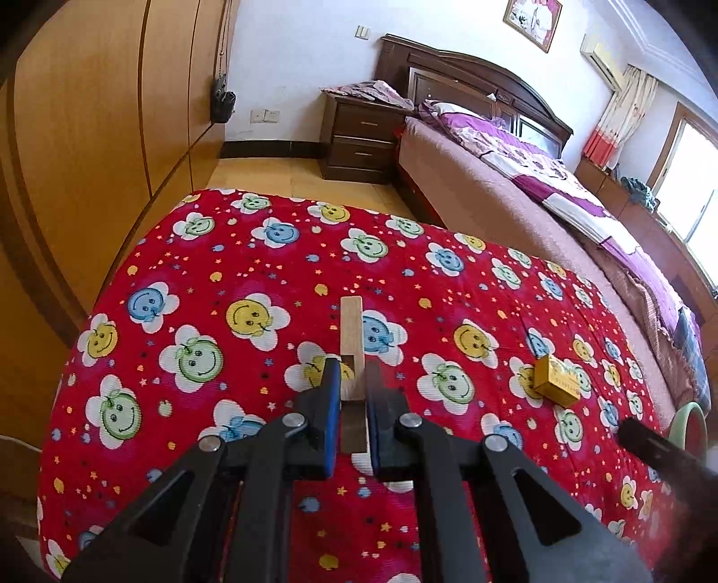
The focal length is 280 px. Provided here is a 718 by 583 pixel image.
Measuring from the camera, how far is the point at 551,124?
170.5 cm

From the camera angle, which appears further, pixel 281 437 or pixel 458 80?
pixel 458 80

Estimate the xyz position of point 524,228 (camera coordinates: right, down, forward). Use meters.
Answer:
(0.528, -0.215, 0.728)

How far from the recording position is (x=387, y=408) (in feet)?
0.283

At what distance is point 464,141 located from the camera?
113.9cm

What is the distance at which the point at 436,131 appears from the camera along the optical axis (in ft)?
4.068

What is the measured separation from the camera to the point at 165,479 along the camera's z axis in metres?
0.046

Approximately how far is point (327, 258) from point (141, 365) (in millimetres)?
148

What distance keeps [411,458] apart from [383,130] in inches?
63.77

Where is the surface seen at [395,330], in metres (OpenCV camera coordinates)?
(0.025, 0.021, 0.174)

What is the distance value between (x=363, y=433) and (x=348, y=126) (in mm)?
1538

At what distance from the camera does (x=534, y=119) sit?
65.43 inches

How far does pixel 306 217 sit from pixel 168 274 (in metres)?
0.128

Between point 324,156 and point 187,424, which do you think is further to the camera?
point 324,156

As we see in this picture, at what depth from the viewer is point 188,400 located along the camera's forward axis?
11.3 cm

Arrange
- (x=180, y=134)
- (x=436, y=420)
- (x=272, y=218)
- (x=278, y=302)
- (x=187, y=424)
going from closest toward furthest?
(x=187, y=424), (x=436, y=420), (x=278, y=302), (x=272, y=218), (x=180, y=134)

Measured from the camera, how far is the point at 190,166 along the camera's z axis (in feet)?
2.791
